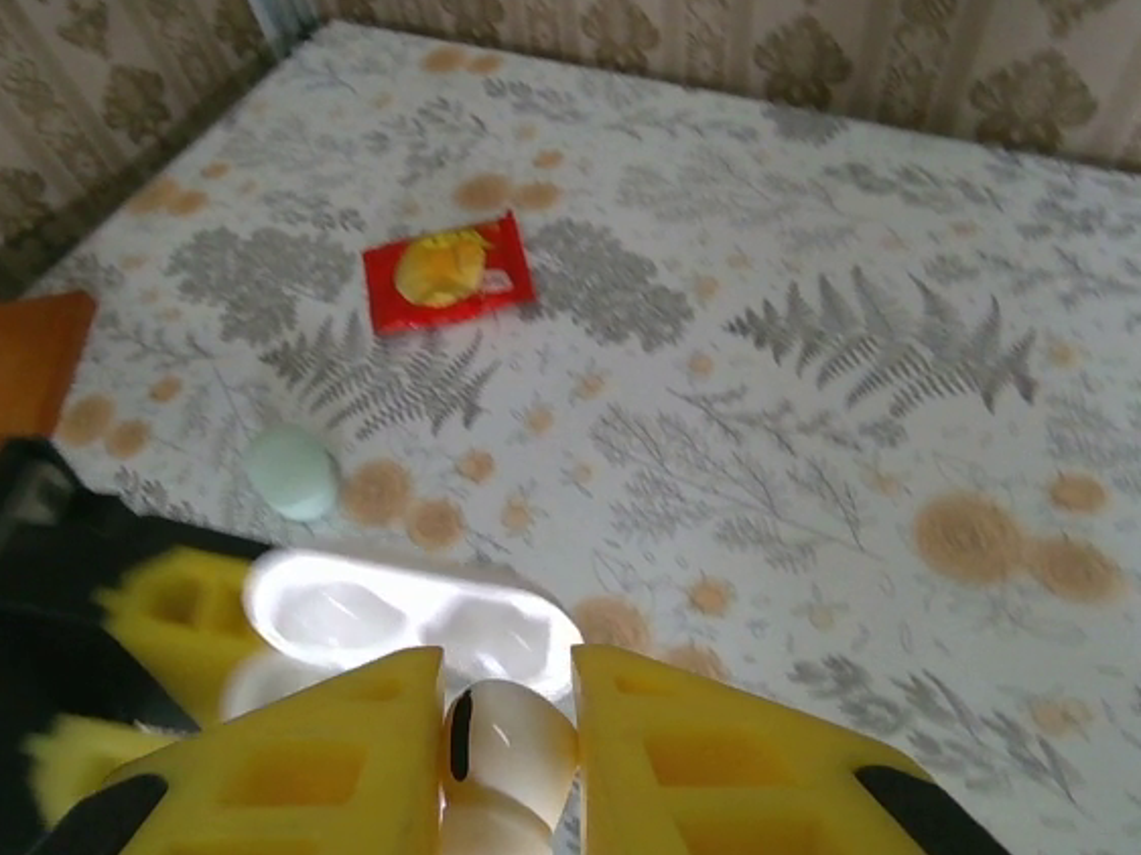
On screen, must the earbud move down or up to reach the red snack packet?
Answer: Up
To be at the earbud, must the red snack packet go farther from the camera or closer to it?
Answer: Closer
